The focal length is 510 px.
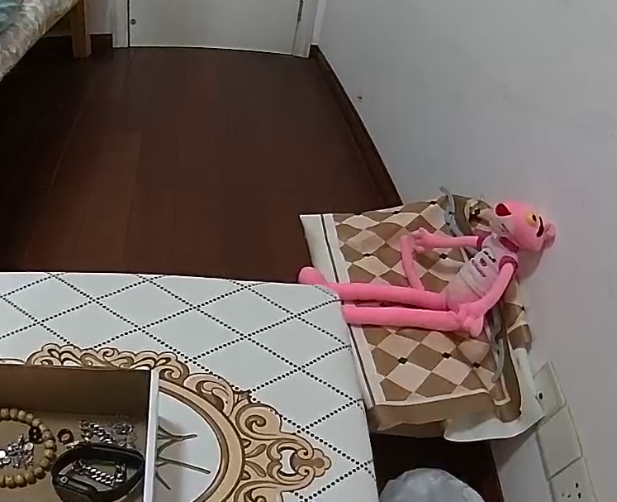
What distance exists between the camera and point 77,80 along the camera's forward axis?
190.1cm

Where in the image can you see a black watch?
(97, 479)

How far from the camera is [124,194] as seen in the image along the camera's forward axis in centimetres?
135.8

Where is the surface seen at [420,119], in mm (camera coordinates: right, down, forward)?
(310, -362, 1331)

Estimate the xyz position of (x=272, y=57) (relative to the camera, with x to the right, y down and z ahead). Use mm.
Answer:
(-136, -959, 2390)

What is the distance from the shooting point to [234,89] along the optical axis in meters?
2.012

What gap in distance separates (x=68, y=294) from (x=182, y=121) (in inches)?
53.22

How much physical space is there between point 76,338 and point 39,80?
186.6 cm

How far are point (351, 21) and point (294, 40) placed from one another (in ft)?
1.806

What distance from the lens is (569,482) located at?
2.167 feet

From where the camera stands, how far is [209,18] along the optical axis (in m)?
2.232

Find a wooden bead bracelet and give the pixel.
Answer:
(11, 443)

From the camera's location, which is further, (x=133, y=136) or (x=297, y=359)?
(x=133, y=136)

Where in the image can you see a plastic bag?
(431,492)

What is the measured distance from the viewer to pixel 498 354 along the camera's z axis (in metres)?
0.862

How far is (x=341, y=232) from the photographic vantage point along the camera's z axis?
1010 millimetres

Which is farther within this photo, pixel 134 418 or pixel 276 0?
pixel 276 0

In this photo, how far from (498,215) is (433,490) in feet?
1.524

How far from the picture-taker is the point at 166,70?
2079 mm

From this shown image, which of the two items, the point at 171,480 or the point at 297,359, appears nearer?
the point at 171,480

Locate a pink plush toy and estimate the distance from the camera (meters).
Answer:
(461, 284), 0.879 meters
